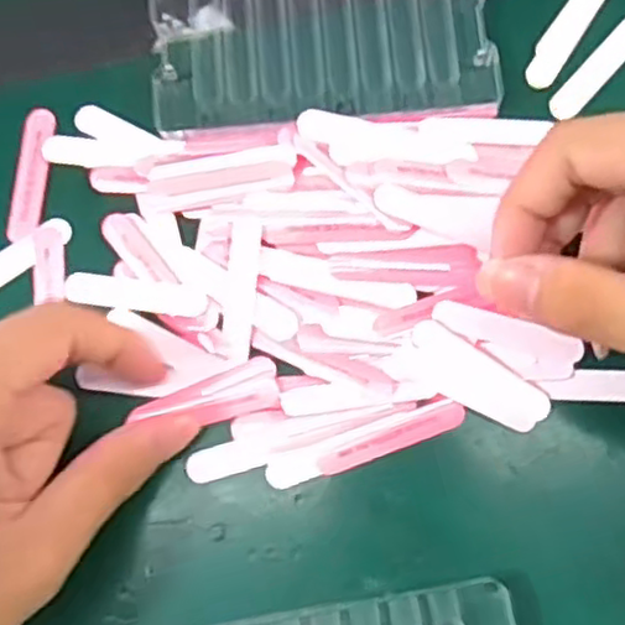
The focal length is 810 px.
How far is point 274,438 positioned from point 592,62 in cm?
17.9

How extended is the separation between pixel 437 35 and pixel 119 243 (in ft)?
0.444

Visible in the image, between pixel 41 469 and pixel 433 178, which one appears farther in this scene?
pixel 433 178

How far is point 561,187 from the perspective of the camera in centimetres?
22.2

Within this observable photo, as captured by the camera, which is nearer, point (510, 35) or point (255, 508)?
point (255, 508)

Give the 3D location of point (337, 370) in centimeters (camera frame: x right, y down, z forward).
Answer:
(0.8, 1.9, 26.8)

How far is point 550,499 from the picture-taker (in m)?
0.259

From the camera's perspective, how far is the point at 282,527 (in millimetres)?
262

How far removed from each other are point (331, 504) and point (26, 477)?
93 mm

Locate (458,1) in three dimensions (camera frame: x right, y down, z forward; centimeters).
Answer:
(5.4, -11.5, 29.6)

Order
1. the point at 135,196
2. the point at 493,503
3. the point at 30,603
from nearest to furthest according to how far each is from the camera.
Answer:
the point at 30,603
the point at 493,503
the point at 135,196

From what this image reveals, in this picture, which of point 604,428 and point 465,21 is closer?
point 604,428

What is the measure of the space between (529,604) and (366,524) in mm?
55

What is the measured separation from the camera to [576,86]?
293 millimetres

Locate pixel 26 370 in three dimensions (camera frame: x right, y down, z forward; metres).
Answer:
(-0.077, 0.016, 0.221)

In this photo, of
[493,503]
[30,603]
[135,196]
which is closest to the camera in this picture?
[30,603]

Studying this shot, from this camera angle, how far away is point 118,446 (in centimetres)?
24.8

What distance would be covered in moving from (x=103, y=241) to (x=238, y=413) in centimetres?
7.8

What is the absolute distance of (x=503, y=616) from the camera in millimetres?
246

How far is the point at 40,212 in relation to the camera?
0.291 metres

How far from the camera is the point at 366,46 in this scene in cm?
28.9

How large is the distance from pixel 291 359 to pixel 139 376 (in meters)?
0.049

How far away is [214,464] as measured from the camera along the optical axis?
26.7 centimetres
